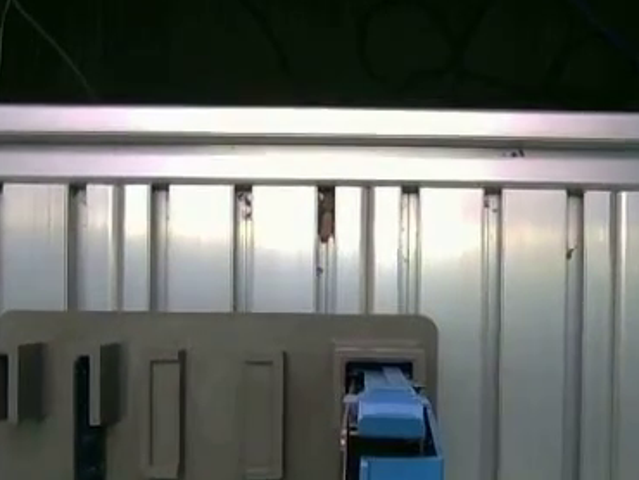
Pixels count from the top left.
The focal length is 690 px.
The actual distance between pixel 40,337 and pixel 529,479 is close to 10in.
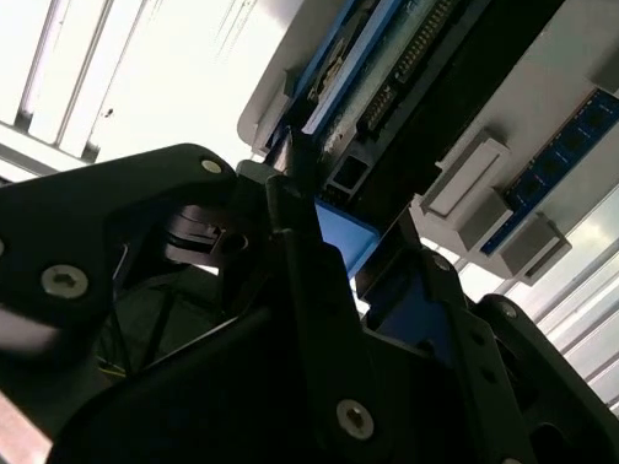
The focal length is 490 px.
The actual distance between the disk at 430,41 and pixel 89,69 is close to 8in.
